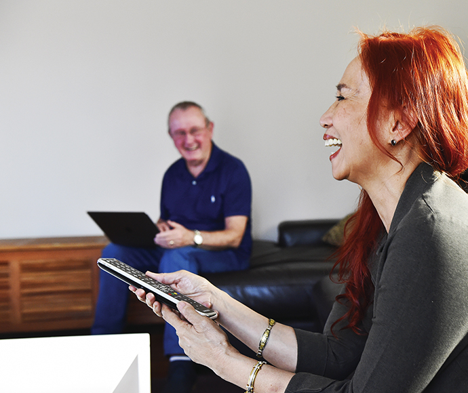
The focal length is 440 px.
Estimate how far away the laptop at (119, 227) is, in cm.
227.1
